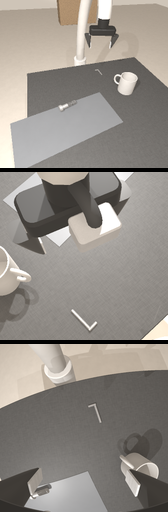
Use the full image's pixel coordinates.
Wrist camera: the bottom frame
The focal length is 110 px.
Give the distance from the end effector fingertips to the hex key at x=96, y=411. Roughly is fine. 234 mm
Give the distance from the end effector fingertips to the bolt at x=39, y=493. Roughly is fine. 315 mm
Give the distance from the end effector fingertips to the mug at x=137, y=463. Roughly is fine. 199 mm
